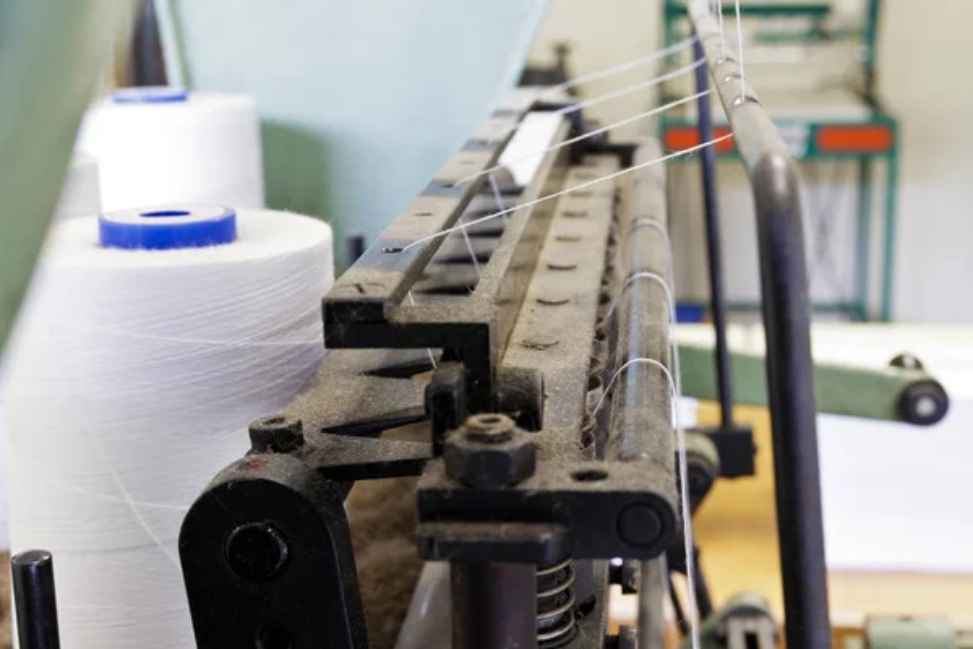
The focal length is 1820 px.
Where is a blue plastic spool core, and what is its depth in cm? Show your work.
Location: (167, 227)
Endpoints: (98, 231), (235, 224)
Size in pixels = √((235 − 98)² + (231 − 224)²) = 137 px
Actual size ≈ 6.0 cm
Distance from the camera = focal length × actual size / size in pixels = 1820 × 6.0 / 137 = 79.7 cm
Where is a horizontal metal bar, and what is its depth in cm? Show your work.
Location: (644, 326)
Endpoints: (651, 141), (673, 502)
Size in pixels = √((673 − 651)² + (502 − 141)²) = 362 px
Actual size ≈ 16.9 cm
Distance from the camera = focal length × actual size / size in pixels = 1820 × 16.9 / 362 = 85.0 cm
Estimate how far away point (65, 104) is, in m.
0.42
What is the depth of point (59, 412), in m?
0.77
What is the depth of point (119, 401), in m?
0.77
